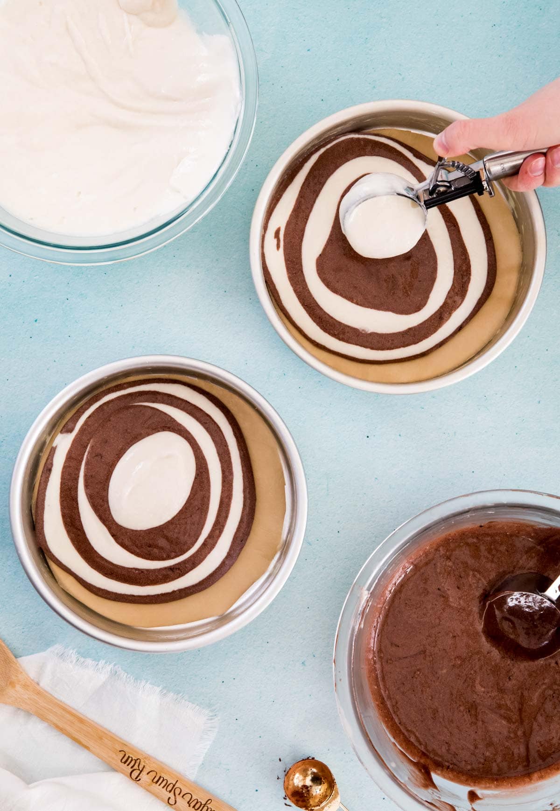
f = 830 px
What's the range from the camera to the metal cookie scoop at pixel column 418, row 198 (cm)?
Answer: 65.4 cm.
